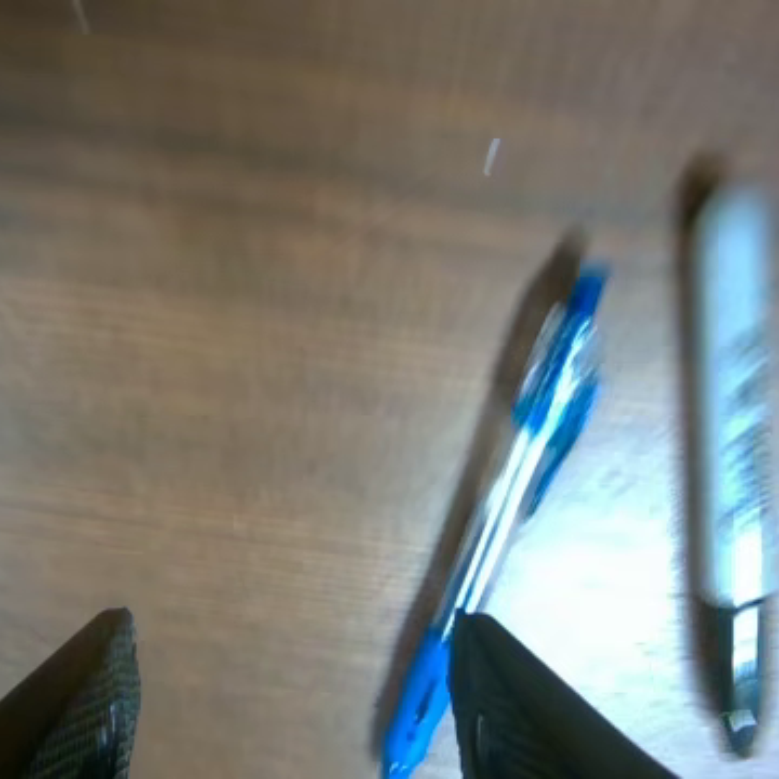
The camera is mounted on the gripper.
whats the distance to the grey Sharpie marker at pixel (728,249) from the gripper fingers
Approx. 10.2 centimetres.
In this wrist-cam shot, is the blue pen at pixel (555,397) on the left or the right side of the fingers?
Right.
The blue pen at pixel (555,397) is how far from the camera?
Approx. 13.8 centimetres.
